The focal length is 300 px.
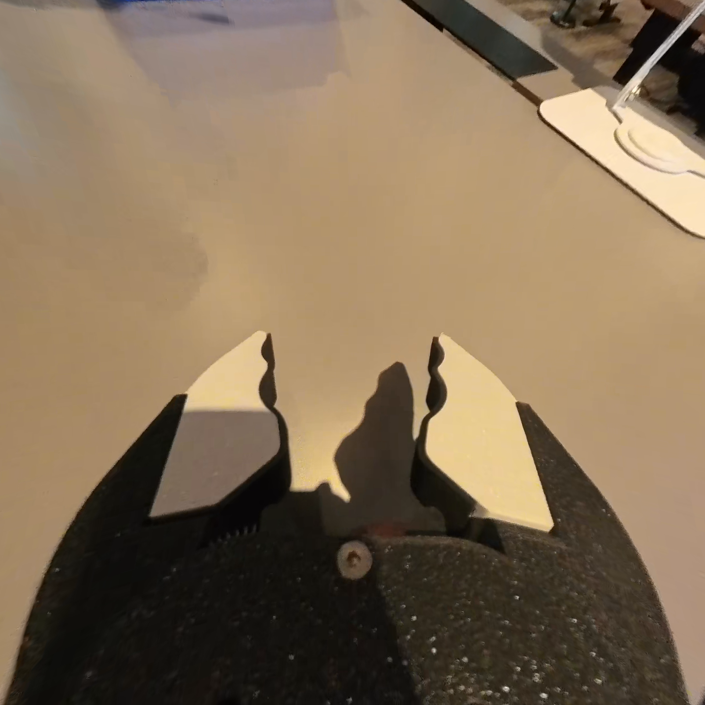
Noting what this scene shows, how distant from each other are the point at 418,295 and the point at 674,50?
173.4cm

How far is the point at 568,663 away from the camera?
0.039 meters

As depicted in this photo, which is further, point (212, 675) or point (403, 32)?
point (403, 32)

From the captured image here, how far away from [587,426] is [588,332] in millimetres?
73

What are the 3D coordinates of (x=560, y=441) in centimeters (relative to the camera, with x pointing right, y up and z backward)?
(12.3, -5.2, -17.4)

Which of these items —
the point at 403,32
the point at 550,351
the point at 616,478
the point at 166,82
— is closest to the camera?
the point at 616,478

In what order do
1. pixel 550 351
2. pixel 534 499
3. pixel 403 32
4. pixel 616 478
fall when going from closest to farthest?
pixel 534 499
pixel 616 478
pixel 550 351
pixel 403 32

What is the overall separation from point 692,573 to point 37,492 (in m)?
0.319

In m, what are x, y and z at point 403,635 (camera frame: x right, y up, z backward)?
(0.007, -0.039, -0.041)

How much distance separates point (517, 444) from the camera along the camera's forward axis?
7.3 cm

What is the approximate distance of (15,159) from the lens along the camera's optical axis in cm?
20.7

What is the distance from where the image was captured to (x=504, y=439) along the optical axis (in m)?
0.074

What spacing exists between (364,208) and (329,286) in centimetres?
8.2

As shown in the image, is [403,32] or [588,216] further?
[403,32]

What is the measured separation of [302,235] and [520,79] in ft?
1.253

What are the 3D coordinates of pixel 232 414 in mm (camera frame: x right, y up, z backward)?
(-32, -17, -80)

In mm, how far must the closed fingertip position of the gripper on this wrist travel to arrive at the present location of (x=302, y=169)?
177

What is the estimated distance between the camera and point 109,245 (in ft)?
0.617

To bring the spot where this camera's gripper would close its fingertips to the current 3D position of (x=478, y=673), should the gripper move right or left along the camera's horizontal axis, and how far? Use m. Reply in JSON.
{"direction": "right", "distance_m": 0.017}

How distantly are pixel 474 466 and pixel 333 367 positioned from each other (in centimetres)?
11.5

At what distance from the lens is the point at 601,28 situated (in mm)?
2831

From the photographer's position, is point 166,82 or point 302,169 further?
point 166,82

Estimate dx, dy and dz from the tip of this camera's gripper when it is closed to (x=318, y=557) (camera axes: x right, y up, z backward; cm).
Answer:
(-0.5, -4.4, 9.4)

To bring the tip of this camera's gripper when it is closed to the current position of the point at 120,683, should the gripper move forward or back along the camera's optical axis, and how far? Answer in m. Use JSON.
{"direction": "back", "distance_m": 0.106}

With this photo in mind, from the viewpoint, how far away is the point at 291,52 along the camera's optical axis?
1.047 feet

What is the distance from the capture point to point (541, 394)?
0.609ft

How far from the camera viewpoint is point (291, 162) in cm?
24.6
